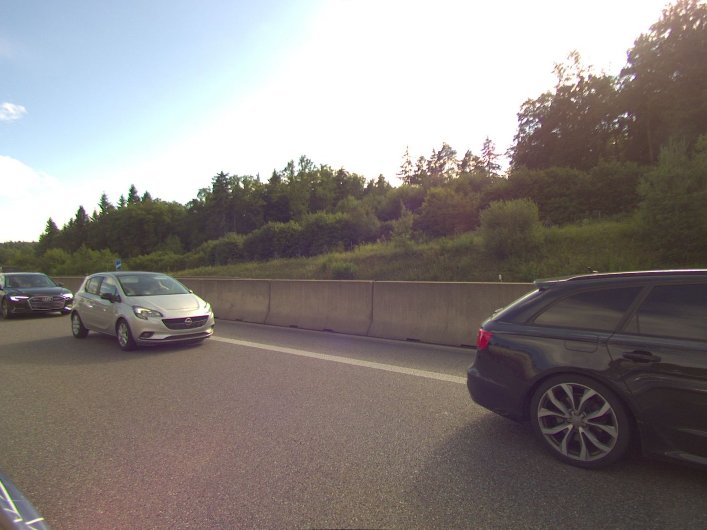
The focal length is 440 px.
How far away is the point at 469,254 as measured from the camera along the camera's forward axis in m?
33.4

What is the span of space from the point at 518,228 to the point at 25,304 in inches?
1029

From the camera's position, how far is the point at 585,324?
340 centimetres

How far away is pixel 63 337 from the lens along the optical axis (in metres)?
10.1

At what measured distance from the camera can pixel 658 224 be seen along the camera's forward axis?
25.0m

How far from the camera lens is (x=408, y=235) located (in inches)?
1465

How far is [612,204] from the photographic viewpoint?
113ft

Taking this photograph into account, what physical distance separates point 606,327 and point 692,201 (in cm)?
2671

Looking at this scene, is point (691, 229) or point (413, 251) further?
point (413, 251)

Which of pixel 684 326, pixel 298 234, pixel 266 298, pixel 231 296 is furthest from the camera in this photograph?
pixel 298 234

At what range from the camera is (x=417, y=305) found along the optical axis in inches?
349

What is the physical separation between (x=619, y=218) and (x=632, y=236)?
5.86 meters

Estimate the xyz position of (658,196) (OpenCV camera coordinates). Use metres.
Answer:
(17.00, -3.70, 24.78)

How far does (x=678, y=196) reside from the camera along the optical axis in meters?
24.2

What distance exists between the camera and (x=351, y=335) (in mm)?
9722

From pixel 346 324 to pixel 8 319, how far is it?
11.7 metres

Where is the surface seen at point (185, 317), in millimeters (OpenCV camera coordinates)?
(-3228, 989, 8428)

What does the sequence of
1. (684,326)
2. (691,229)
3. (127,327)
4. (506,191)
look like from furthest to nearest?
(506,191) > (691,229) > (127,327) > (684,326)

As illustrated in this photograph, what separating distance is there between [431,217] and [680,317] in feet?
134

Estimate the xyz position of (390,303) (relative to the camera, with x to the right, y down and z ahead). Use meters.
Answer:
(0.78, 0.78, 9.27)

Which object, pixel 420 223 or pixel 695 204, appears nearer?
pixel 695 204

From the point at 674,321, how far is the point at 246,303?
10631 millimetres

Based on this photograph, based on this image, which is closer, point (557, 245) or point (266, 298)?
point (266, 298)
